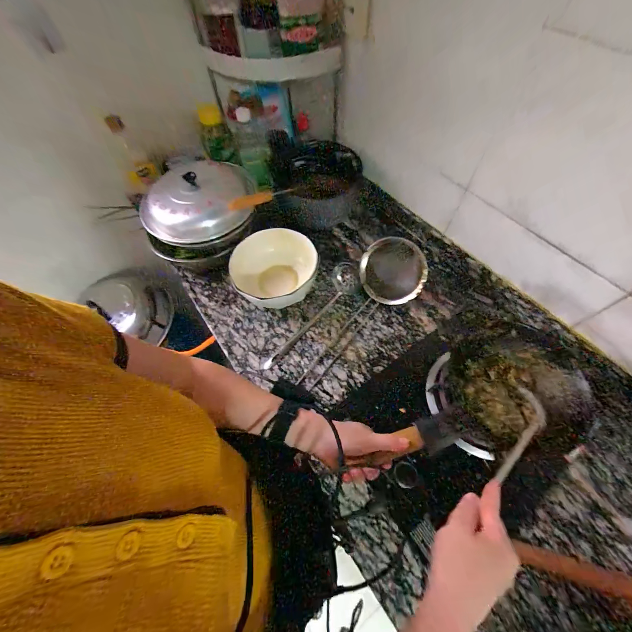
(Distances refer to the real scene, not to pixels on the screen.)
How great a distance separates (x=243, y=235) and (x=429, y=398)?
536 millimetres

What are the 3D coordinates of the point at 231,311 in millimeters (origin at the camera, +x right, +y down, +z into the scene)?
(-206, -12, 690)

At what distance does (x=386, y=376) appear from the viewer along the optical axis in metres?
0.608

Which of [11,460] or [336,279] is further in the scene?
[336,279]

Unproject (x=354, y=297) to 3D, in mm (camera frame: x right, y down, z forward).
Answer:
(93, -45, 687)

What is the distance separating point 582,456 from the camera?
20.19 inches

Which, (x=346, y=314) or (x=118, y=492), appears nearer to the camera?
(x=118, y=492)

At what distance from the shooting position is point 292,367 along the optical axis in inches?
24.31

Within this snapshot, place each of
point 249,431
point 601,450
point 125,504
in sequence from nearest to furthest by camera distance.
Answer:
point 125,504
point 249,431
point 601,450

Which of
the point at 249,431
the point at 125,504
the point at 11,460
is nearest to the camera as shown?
the point at 11,460

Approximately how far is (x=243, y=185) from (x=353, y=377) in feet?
1.591

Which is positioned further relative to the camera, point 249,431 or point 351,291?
point 351,291

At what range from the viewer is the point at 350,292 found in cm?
69.4

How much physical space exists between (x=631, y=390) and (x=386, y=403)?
458 millimetres

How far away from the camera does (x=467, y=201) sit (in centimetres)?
65.6

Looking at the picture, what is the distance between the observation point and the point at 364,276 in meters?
0.691

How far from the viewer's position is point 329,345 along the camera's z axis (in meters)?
0.638

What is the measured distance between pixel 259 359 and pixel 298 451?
0.913 ft

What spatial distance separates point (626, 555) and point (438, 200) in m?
0.709

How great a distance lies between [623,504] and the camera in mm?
489

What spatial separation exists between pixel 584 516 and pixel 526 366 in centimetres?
25.3

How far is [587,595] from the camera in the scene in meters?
0.419

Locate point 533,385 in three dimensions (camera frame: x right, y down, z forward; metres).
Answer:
(0.409, 0.131, 0.533)
